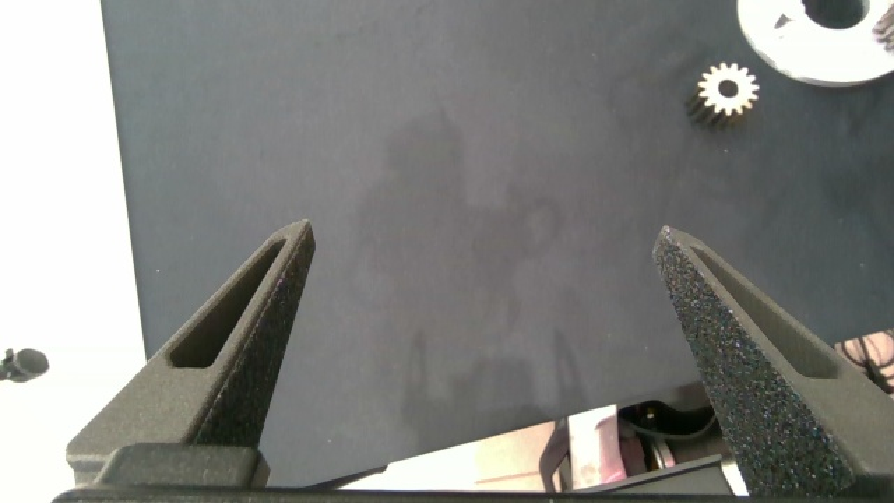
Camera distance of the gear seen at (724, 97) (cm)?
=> 33
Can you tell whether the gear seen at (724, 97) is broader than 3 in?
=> no
